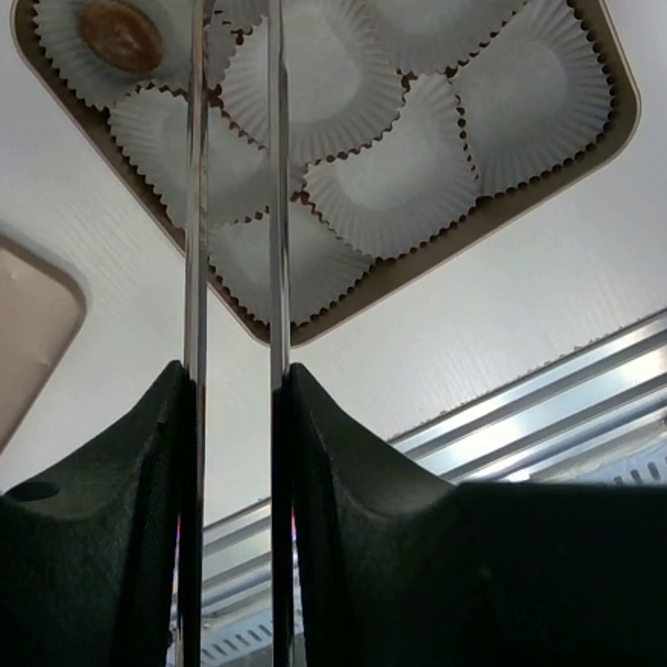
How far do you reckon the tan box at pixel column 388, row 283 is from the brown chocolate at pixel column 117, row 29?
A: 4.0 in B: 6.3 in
B

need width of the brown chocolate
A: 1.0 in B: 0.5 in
A

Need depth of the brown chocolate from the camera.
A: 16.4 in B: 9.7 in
B

